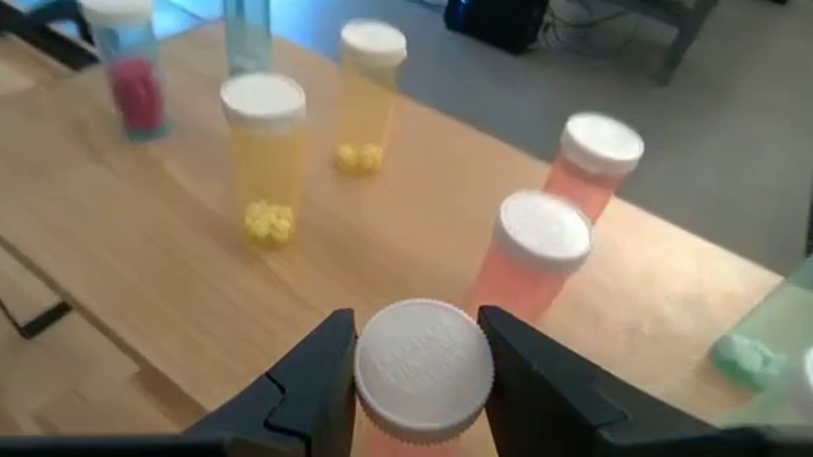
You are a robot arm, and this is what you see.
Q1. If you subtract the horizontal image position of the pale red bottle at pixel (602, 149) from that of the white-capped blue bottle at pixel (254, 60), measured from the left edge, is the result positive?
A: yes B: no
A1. B

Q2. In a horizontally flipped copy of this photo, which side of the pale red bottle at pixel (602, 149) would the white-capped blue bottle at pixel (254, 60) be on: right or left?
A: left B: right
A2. B

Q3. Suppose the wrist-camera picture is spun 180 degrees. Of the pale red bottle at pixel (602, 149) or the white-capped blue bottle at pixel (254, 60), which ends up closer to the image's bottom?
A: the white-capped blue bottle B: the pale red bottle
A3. A

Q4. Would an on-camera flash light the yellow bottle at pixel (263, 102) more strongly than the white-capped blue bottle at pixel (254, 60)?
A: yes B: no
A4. A

